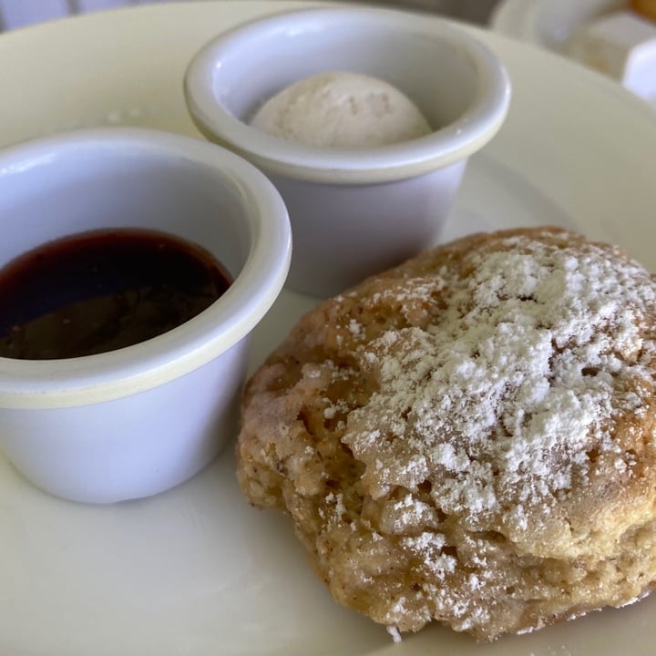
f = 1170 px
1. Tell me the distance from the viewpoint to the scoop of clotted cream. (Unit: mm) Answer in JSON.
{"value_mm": 254}
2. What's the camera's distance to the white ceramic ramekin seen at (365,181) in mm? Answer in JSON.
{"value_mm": 237}
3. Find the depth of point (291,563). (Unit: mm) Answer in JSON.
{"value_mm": 216}
